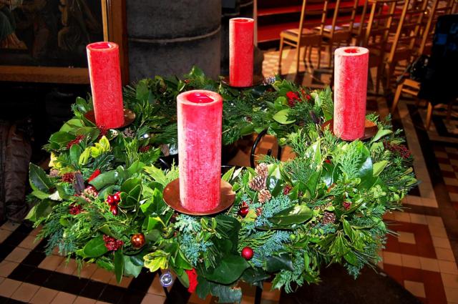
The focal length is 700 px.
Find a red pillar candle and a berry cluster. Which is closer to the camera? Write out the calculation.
Red pillar candle: pixel (200, 149), depth ≈ 103.0 cm
Berry cluster: pixel (398, 149), depth ≈ 144.2 cm
Compare the depths: 103.0 < 144.2
Closer to the camera: red pillar candle
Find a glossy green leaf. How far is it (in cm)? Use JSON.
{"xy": [228, 270], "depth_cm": 117.3}
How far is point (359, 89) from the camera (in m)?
1.25
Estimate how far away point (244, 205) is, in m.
1.24
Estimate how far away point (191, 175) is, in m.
1.06
